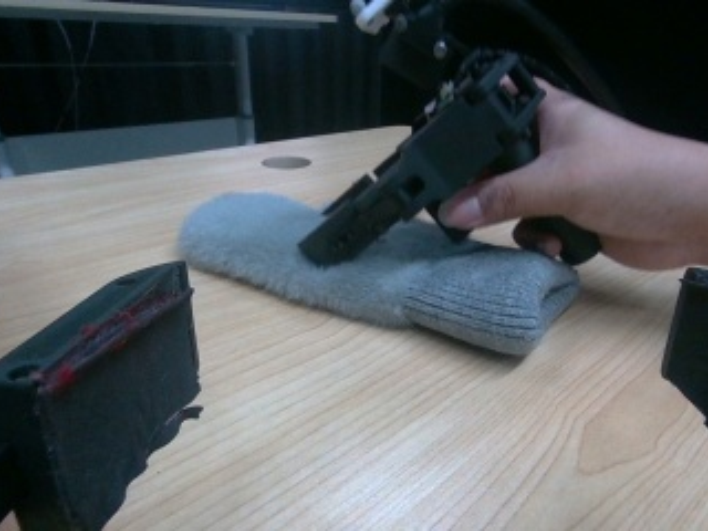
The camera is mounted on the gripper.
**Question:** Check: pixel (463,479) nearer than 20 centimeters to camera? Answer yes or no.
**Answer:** Yes.

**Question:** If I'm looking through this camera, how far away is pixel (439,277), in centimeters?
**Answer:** About 22.3 centimeters.

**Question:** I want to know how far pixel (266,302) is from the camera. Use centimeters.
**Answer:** About 25.3 centimeters.

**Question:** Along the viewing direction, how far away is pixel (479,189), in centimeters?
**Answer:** About 22.1 centimeters.

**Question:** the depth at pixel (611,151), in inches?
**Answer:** About 8.0 inches.

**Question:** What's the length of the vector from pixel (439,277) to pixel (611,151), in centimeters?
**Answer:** About 9.5 centimeters.

